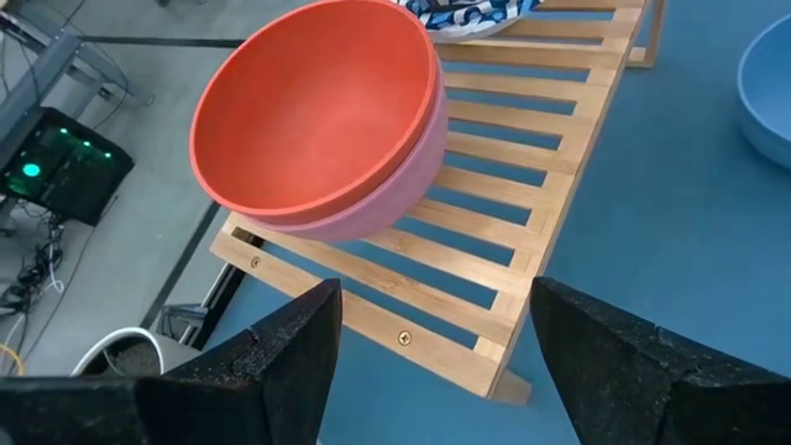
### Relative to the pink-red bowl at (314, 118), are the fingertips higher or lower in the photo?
Lower

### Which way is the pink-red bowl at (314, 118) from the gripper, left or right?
Left

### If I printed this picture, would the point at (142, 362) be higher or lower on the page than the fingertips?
Lower

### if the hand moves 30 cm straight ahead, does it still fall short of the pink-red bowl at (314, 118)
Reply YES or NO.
NO

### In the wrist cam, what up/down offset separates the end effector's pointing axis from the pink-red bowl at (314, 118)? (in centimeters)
3 cm up

